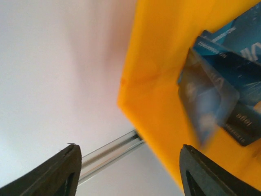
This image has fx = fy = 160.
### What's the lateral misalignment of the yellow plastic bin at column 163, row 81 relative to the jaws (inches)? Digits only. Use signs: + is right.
1.4

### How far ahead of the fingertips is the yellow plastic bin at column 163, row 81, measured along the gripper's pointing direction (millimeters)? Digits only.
90

